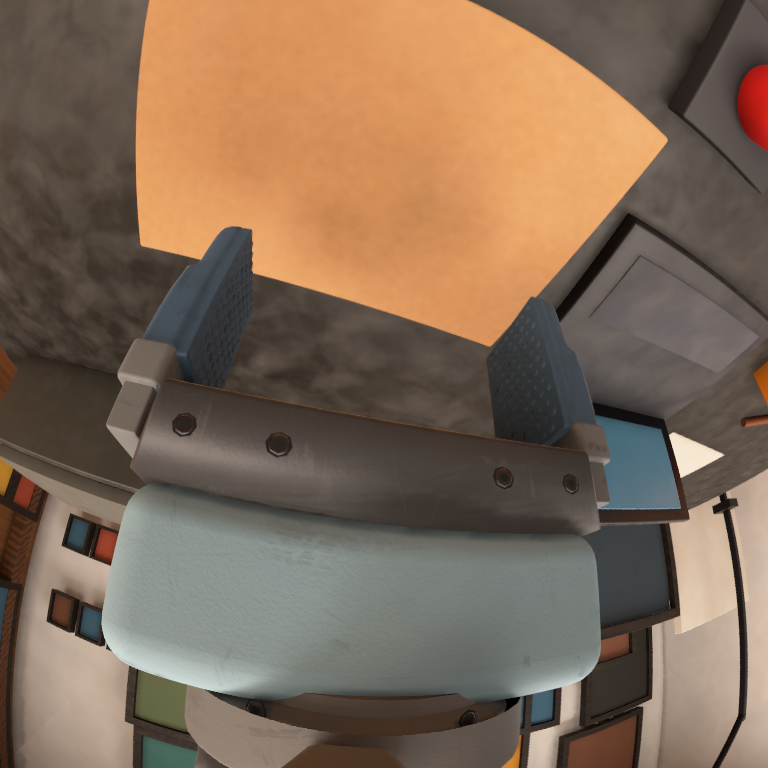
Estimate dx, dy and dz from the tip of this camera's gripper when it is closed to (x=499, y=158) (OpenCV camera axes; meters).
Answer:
(0.047, -0.063, 0.001)

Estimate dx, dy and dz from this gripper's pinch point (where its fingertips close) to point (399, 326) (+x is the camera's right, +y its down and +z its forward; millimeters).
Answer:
(13, -19, 188)

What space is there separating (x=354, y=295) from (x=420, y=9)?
145 millimetres

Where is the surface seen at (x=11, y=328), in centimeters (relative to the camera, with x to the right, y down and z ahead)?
(-52.2, -7.8, 33.2)

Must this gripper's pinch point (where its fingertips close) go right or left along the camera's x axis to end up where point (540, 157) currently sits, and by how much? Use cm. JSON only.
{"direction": "right", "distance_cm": 6.4}

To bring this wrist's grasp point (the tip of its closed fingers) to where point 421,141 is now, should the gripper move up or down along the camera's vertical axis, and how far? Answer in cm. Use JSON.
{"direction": "up", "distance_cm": 6.7}

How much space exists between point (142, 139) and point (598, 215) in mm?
214

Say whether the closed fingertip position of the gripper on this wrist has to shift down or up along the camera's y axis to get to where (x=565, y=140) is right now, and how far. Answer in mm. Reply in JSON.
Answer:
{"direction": "up", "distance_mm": 69}

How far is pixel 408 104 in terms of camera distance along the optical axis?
0.372 feet

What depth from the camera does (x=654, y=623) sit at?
87.9cm

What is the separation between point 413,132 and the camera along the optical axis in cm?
12.3

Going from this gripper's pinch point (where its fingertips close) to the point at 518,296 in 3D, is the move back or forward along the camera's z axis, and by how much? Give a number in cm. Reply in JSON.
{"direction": "forward", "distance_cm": 6.2}

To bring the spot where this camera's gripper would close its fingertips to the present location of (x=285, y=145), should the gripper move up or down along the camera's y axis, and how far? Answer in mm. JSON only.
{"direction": "up", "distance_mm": 69}

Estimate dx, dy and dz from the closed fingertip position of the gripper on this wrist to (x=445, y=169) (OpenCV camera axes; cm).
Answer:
(2.5, -5.9, 0.8)

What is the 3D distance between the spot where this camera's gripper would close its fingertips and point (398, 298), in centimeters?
7.3

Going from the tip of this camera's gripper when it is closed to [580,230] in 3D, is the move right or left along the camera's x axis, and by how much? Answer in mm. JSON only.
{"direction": "right", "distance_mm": 93}

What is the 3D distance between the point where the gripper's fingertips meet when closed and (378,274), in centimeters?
6.4

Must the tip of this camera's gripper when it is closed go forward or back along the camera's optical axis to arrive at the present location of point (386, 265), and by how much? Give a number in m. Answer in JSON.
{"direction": "forward", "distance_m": 0.053}

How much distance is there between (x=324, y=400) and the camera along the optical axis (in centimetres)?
42.2

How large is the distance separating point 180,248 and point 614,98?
218mm
